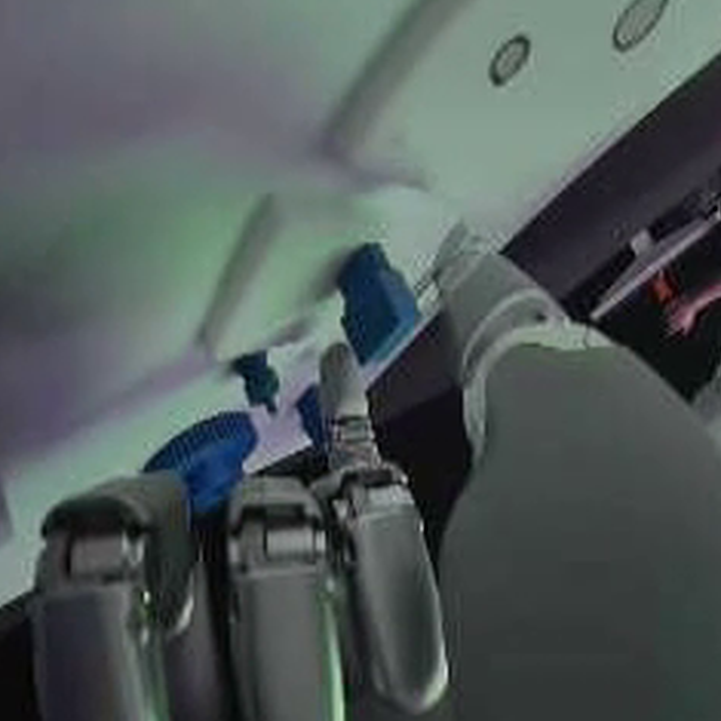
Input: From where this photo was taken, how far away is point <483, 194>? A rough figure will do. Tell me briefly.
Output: Point <483, 194> is at a depth of 15cm.
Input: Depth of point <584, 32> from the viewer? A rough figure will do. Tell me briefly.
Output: The depth of point <584, 32> is 9cm.
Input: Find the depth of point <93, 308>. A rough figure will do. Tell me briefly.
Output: Along the camera's viewing axis, point <93, 308> is 9cm out.
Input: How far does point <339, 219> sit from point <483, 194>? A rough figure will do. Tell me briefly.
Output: Between point <483, 194> and point <339, 219>, the distance is 7cm.
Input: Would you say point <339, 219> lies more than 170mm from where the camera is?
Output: No
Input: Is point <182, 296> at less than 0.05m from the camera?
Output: No
